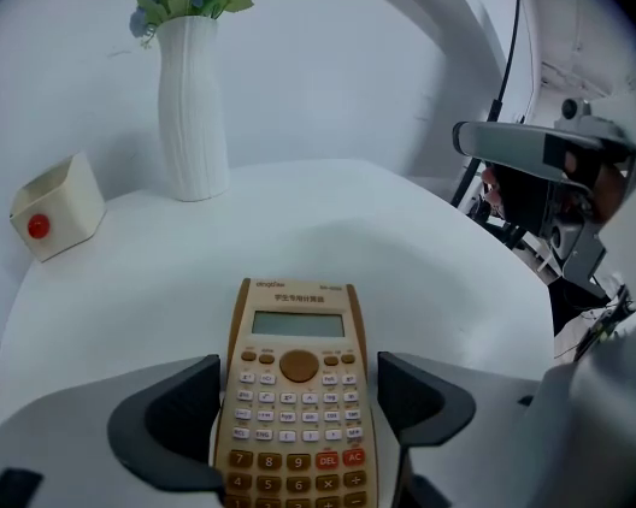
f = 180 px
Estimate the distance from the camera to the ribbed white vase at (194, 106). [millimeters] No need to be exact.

Around 152 mm.

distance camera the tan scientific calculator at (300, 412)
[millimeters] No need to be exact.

Around 54 mm.

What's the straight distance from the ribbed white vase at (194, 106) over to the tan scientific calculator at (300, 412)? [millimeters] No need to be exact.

Around 290 mm.

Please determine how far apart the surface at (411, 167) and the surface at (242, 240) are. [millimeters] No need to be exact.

Around 1087 mm.

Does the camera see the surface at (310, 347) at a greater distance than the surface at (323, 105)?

No.

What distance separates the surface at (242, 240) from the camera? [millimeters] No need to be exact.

Around 182 mm.

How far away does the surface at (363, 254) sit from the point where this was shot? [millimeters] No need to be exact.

Around 191 mm.

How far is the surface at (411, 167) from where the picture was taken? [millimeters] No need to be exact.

Around 942 mm.

